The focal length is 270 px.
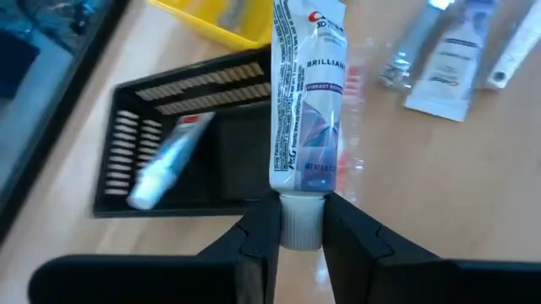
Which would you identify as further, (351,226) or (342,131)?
(342,131)

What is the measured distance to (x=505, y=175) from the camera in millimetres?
161

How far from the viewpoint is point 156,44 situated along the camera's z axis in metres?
0.31

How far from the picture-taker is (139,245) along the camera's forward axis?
0.817ft

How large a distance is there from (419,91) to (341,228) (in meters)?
0.15

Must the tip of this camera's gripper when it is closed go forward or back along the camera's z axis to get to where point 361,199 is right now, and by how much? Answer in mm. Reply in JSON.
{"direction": "forward", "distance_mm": 78}

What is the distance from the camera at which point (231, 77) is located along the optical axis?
0.21 metres

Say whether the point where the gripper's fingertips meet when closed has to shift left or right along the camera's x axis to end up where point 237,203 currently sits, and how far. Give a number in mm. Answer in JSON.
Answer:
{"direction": "left", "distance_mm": 39}

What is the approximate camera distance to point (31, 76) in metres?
2.02

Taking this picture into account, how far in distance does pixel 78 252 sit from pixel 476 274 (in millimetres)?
341

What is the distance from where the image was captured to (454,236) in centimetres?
16.3

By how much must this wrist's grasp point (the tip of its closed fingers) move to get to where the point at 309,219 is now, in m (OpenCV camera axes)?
(0.002, 0.002, -0.021)

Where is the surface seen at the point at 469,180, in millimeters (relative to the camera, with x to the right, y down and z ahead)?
(121, 16, 167)

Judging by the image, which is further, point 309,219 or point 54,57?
point 54,57

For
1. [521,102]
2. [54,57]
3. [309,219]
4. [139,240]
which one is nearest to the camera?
[309,219]

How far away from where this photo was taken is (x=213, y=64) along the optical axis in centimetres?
19.8

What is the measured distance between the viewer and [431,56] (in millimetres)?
186

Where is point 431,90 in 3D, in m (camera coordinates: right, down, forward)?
(0.107, -0.043, 0.183)

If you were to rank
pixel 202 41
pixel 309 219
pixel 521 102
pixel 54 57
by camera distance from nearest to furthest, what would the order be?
pixel 309 219, pixel 521 102, pixel 202 41, pixel 54 57

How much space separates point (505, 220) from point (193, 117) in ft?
0.78

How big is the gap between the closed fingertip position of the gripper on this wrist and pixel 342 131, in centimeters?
11.0

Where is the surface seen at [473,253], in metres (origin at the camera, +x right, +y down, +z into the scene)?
(0.116, 0.058, 0.157)

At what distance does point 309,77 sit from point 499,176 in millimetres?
147

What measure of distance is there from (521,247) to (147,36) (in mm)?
384

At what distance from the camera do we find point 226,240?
66 millimetres

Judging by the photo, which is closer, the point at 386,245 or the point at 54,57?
the point at 386,245

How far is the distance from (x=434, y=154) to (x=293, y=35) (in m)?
0.14
